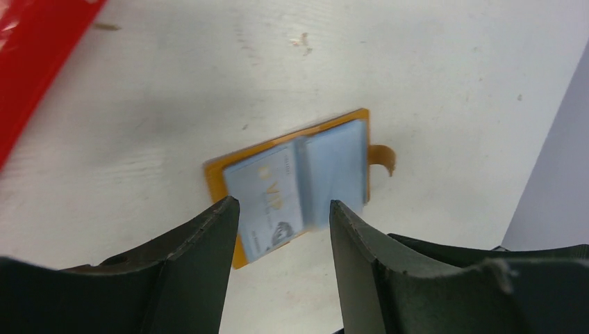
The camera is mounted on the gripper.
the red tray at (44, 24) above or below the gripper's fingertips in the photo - above
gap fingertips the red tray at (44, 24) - 4.8 in
